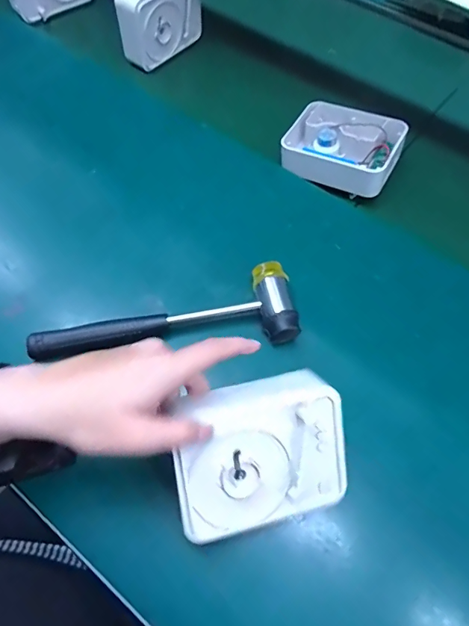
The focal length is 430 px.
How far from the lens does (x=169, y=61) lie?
2.118ft

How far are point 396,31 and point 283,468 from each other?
30.24 inches

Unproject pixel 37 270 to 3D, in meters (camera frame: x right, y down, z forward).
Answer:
(-0.245, -0.053, 0.536)

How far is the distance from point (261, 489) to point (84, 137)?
0.484 meters

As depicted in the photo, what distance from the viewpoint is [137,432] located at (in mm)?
263

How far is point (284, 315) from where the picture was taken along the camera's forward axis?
1.319 feet

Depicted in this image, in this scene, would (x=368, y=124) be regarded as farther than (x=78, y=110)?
No

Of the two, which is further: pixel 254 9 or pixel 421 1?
pixel 254 9

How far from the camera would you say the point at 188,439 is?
275mm

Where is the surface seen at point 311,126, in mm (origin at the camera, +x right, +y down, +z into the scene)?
(95, -229, 530)

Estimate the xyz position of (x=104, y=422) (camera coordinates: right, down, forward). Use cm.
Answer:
(-7.8, 6.6, 25.8)

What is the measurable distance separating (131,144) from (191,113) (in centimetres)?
9.7

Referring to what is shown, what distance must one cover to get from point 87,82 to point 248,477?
1.858 feet

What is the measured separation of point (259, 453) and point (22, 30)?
69.4 cm

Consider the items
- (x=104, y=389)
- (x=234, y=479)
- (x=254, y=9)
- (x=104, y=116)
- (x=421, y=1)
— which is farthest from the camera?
(x=254, y=9)

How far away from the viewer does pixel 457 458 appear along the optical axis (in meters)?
0.443

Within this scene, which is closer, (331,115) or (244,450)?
(244,450)

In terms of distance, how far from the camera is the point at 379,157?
504mm

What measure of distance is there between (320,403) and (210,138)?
402 mm

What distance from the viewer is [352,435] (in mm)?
509

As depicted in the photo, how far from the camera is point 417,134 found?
1.889ft

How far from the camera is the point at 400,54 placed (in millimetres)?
747

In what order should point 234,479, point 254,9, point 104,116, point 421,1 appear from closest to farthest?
point 234,479 < point 104,116 < point 421,1 < point 254,9
